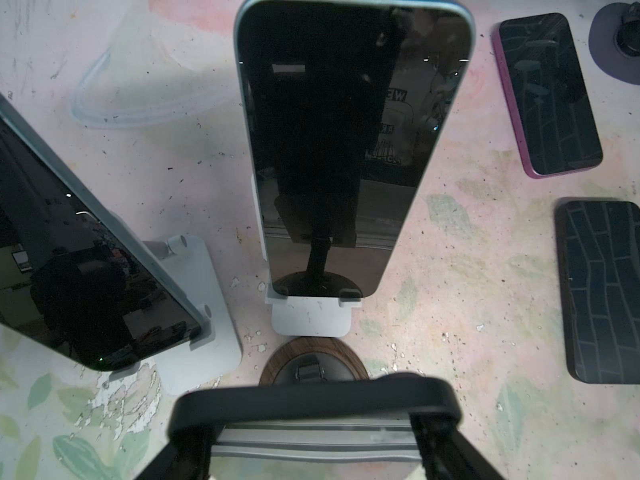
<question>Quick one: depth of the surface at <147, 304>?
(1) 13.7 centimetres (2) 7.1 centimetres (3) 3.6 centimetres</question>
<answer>1</answer>
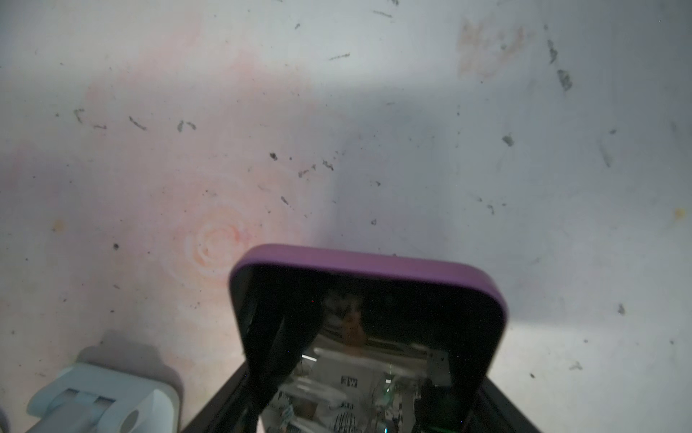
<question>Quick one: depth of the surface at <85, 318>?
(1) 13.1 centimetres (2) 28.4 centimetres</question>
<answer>1</answer>
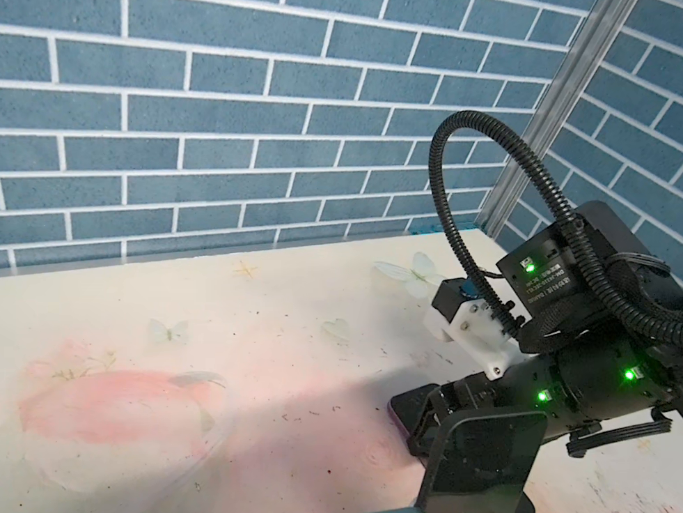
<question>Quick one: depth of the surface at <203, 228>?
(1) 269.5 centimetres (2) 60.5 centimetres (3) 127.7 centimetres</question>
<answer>2</answer>
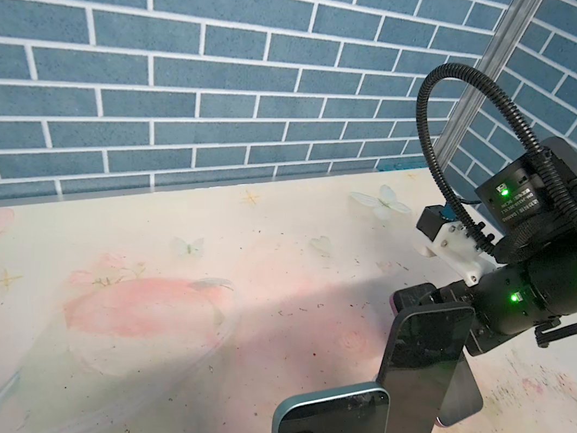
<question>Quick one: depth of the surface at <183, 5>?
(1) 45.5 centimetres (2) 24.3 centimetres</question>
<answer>1</answer>
